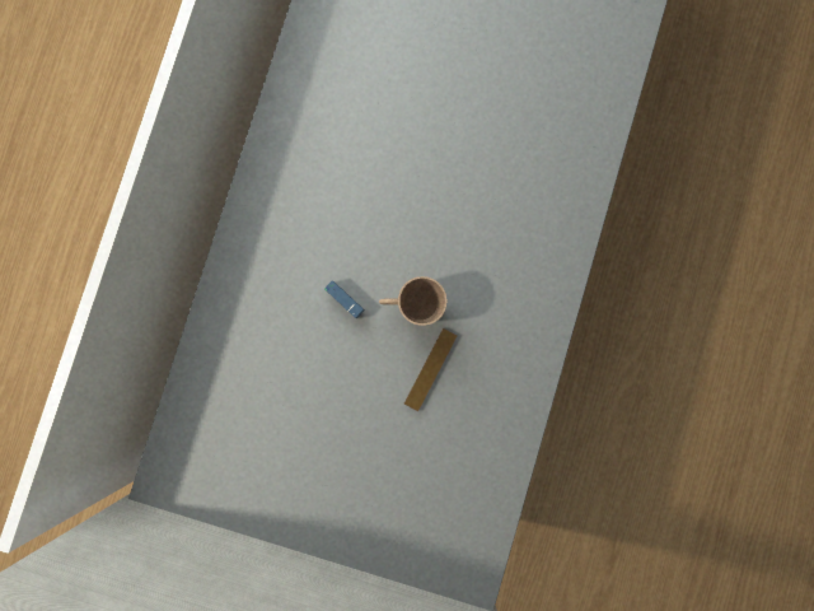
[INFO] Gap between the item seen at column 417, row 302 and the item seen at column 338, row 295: 3.8 centimetres
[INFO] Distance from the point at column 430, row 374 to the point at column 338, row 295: 25.6 centimetres
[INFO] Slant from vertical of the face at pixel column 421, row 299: 90 degrees
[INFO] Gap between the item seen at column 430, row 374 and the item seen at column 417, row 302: 3.1 centimetres
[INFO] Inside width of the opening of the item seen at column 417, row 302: 8.8 centimetres
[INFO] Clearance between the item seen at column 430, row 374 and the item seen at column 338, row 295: 16.7 centimetres
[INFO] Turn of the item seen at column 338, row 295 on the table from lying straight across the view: 43 degrees
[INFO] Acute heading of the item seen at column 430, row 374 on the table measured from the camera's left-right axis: 62 degrees
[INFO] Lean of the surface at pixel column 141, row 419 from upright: 0 degrees
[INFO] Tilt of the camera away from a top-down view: 3 degrees
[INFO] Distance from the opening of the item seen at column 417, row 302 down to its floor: 9.6 centimetres
